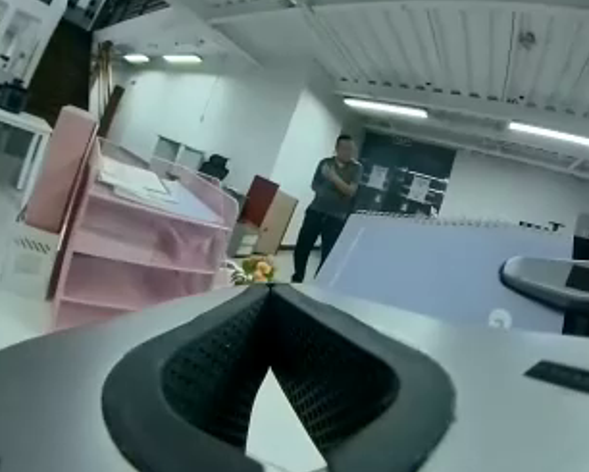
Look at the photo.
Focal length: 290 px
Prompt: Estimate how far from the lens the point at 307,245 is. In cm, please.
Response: 290.5 centimeters

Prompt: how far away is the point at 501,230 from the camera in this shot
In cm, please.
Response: 22.9 centimeters

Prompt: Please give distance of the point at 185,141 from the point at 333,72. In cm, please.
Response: 269.0 centimeters

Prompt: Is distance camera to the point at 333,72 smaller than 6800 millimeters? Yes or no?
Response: Yes

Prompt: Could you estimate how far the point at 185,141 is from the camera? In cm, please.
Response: 446.8 centimeters

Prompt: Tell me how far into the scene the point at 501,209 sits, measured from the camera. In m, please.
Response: 4.396 meters

